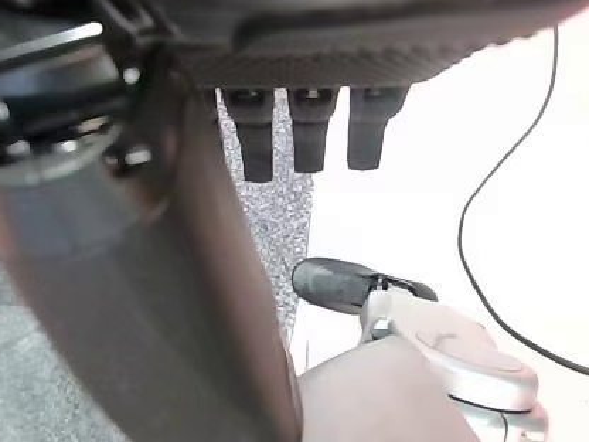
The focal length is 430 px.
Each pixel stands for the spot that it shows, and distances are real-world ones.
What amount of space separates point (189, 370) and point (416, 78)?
0.206 feet

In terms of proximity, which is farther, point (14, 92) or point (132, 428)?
point (132, 428)

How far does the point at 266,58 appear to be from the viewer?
0.060m

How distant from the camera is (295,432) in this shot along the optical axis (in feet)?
0.283

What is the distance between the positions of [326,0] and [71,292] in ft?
0.145

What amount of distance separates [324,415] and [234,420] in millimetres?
39

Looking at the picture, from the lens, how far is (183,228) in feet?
0.168

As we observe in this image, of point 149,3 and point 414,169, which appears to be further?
point 414,169

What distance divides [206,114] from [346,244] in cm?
56.3

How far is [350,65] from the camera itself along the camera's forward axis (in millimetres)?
67

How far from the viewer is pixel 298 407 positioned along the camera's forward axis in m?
0.091

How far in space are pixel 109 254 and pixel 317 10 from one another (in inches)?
1.44

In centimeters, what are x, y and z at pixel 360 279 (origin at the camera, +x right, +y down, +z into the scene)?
(7.7, 7.0, 52.1)

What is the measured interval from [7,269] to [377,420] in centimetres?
8.8

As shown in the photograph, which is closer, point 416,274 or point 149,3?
point 149,3

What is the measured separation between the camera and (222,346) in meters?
0.062

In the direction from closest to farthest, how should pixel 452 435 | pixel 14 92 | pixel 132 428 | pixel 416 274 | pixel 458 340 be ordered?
1. pixel 14 92
2. pixel 132 428
3. pixel 452 435
4. pixel 458 340
5. pixel 416 274

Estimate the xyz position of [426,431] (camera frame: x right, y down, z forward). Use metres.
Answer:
(0.031, 0.049, 0.105)

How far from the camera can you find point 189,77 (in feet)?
0.198

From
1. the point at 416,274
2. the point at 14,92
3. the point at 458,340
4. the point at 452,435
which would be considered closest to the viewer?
the point at 14,92

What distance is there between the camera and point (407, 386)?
0.126 meters

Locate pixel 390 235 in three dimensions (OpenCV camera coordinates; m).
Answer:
(0.132, 0.019, 0.612)

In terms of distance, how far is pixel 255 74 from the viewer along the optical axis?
0.068 metres
